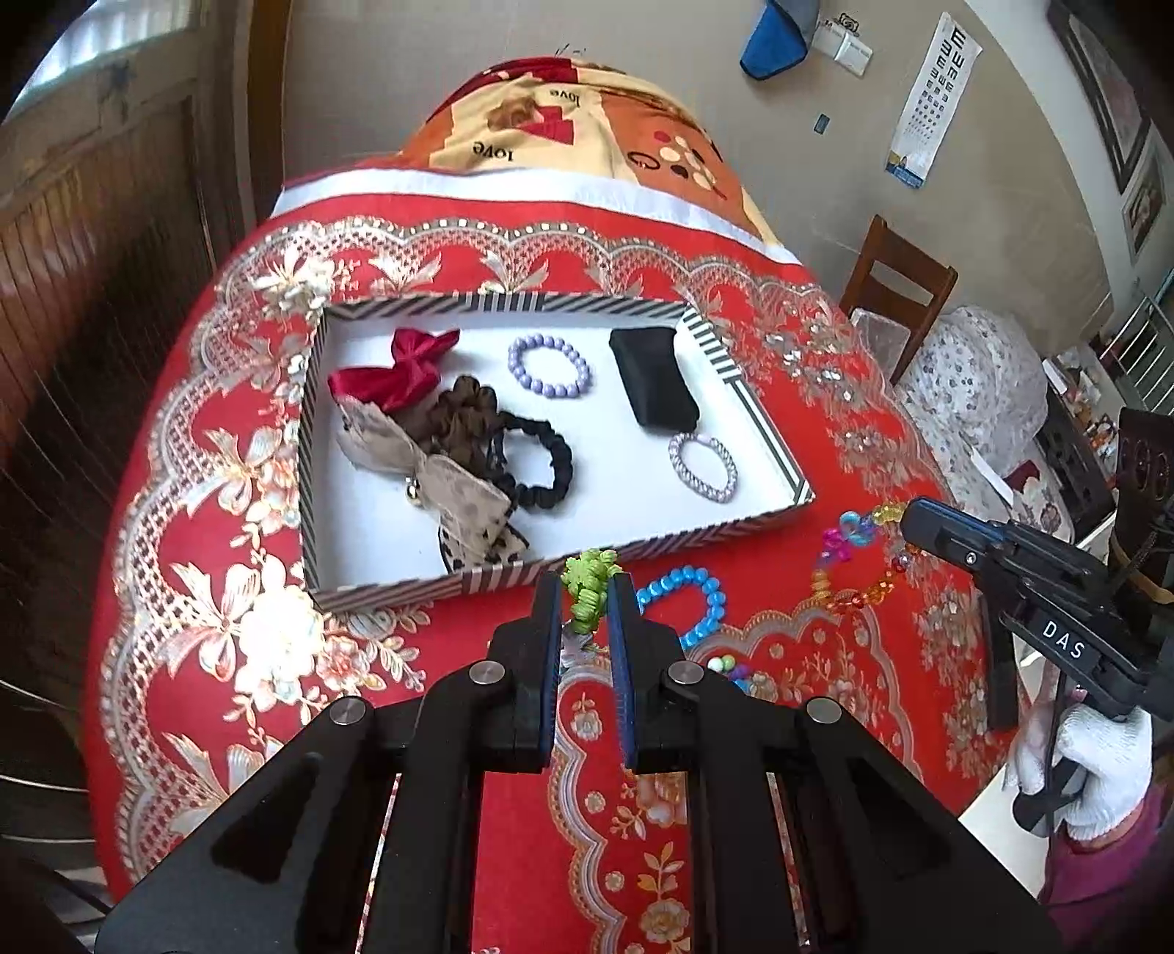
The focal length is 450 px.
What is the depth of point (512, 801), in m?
0.18
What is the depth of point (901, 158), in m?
0.68
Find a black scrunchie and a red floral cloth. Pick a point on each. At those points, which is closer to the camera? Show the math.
Black scrunchie: at (523, 494), depth ≈ 26.9 cm
Red floral cloth: at (213, 657), depth ≈ 17.3 cm
Compare the depths: 17.3 < 26.9
Closer to the camera: red floral cloth
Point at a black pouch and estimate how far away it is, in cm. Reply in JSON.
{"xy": [662, 402], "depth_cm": 32.9}
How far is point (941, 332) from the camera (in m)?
1.09
